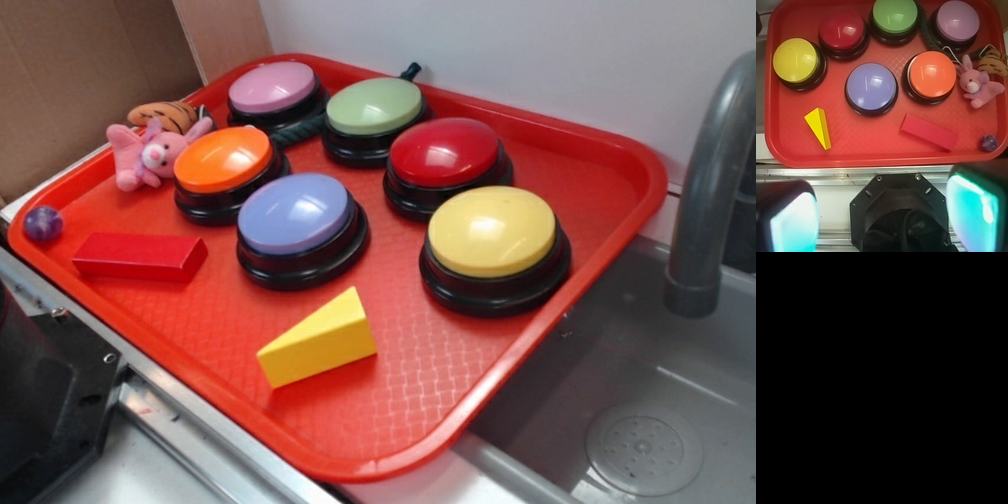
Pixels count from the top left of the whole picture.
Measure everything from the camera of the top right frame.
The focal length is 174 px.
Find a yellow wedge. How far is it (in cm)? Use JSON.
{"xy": [819, 127], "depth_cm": 24.7}
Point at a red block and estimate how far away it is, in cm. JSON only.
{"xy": [929, 132], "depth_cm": 26.1}
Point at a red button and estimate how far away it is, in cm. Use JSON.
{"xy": [842, 31], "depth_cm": 24.7}
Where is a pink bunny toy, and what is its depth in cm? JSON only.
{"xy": [977, 84], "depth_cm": 25.1}
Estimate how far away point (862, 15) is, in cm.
28.0
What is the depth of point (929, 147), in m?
0.271
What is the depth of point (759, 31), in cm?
27.8
